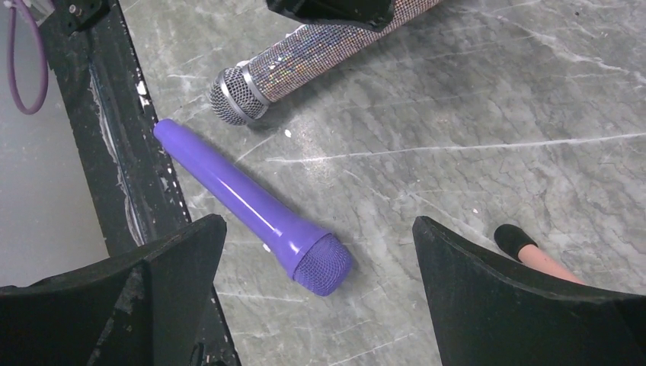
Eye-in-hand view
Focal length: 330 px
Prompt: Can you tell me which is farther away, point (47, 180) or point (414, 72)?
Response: point (47, 180)

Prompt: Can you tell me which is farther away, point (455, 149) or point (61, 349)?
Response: point (455, 149)

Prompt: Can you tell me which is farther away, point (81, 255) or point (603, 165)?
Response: point (81, 255)

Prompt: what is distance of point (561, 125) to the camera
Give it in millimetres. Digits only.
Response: 234

